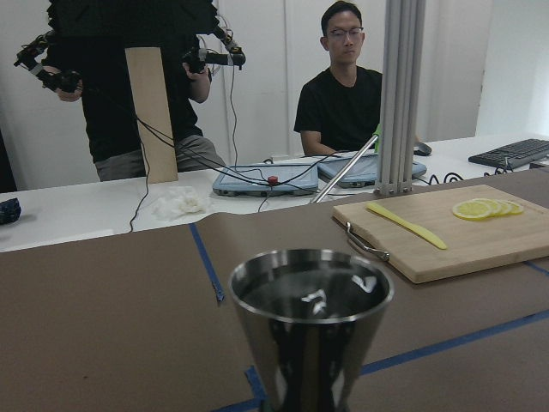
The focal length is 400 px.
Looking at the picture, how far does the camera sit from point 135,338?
413 millimetres

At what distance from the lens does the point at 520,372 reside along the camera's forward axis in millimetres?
353

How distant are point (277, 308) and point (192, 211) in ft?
2.707

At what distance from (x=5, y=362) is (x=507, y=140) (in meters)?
1.807

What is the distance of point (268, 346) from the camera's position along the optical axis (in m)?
0.167

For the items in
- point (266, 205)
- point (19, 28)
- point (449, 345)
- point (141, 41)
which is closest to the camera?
point (449, 345)

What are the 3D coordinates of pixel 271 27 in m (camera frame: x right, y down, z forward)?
(-0.022, -1.129, 2.486)

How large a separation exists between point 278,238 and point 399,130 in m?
0.311

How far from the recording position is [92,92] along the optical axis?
1.338 meters

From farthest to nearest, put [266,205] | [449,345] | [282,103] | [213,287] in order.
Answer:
[282,103]
[266,205]
[213,287]
[449,345]

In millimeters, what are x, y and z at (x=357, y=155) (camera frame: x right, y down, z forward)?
(252, -161, 1223)

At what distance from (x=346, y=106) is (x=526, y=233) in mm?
1383

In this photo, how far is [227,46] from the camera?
1.216m

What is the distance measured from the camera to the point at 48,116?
7.156ft

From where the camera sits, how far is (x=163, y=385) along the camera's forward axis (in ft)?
1.158

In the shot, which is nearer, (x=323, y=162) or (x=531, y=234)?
(x=531, y=234)

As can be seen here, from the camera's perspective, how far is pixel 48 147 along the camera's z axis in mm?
2231

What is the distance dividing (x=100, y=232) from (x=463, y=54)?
2.373 metres

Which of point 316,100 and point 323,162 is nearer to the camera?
point 323,162

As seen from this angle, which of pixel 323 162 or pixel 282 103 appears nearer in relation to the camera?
pixel 323 162

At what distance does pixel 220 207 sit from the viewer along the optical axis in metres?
1.032

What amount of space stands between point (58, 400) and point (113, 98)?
47.77 inches

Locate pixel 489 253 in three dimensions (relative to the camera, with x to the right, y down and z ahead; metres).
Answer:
(0.281, 0.059, 0.522)
